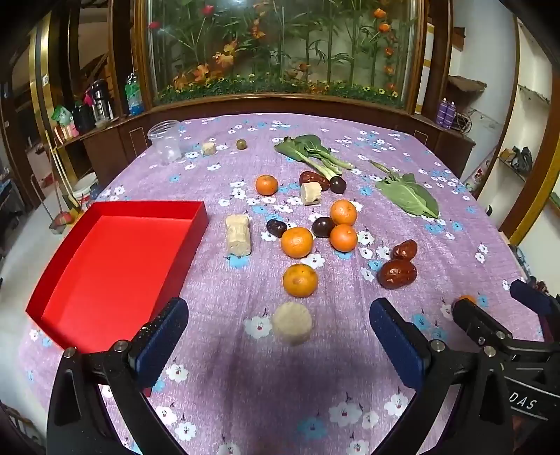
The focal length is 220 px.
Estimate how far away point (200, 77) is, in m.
1.015
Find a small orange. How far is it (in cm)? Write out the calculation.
Position in the image: (296, 242)
Edge pixels: (280, 242), (313, 242)
Apparent span = 313 - 280 = 33 px
True span ≈ 3.5 cm
Depth = focal length × true span / apparent span = 220 × 3.5 / 33 = 23.3 cm
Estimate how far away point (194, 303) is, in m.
0.201
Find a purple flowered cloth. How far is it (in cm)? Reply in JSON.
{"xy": [232, 391], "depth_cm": 14.3}
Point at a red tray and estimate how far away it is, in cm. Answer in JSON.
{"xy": [127, 256], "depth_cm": 23.5}
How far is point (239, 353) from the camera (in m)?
0.168
